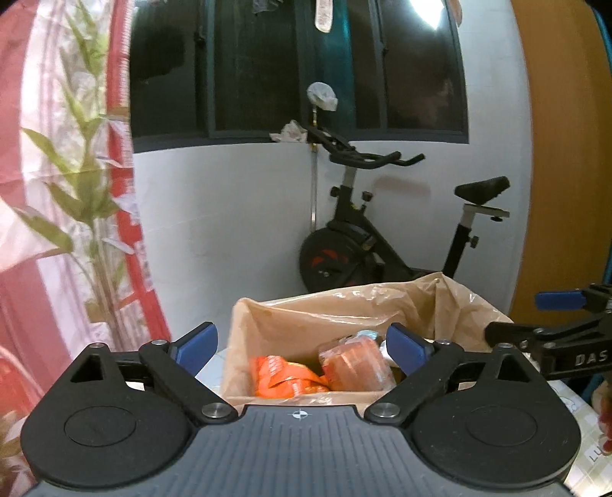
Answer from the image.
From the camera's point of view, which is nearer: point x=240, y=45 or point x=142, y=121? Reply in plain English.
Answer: Of point x=142, y=121 and point x=240, y=45, the one nearer the lens is point x=142, y=121.
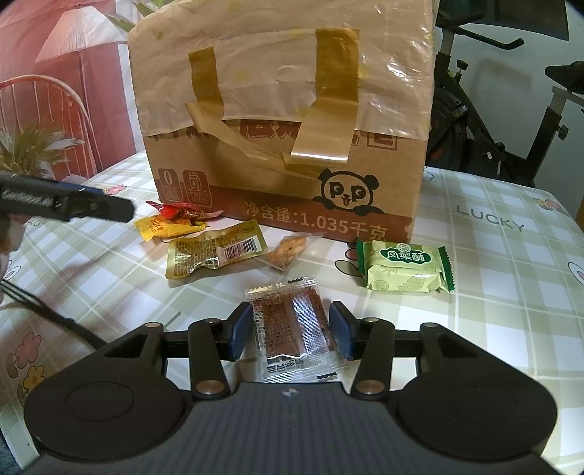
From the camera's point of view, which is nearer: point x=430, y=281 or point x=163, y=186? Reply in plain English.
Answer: Of point x=163, y=186 and point x=430, y=281, the one nearer the lens is point x=430, y=281.
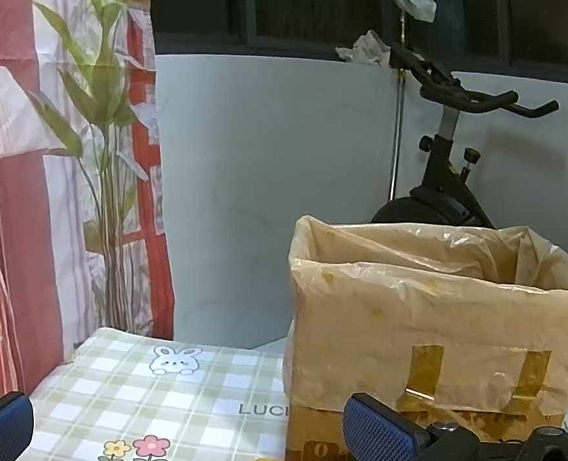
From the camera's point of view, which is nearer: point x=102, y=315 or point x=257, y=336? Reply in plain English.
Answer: Of point x=257, y=336 and point x=102, y=315, the one nearer the lens is point x=102, y=315.
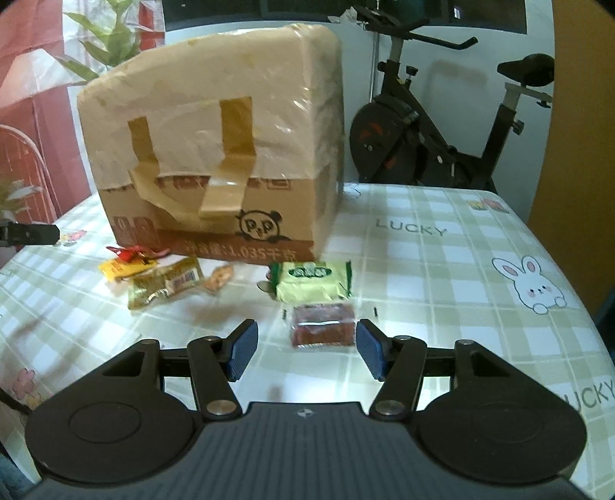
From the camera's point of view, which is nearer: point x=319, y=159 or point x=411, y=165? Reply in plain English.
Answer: Of point x=411, y=165 and point x=319, y=159, the one nearer the lens is point x=319, y=159.
